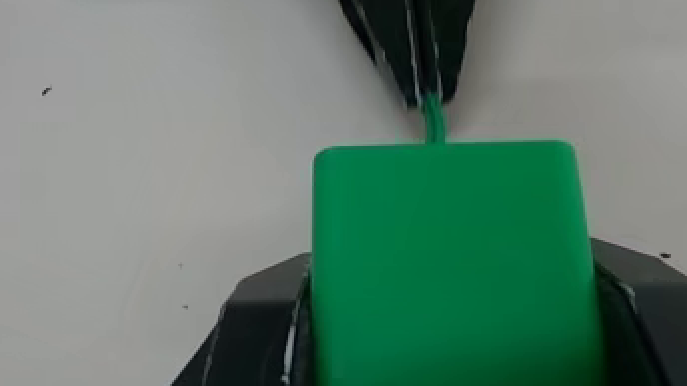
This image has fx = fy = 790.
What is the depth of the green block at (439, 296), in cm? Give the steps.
True size ≈ 2.7 cm
Opposite edges: (312, 301), (593, 291)
Size in pixels = √((593 - 312)² + (301 - 291)²) = 281 px
Depth = focal length × true size / size in pixels = 790 × 2.7 / 281 = 7.6 cm
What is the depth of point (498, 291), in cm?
7.5
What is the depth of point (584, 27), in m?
0.120
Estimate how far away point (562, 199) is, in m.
0.080
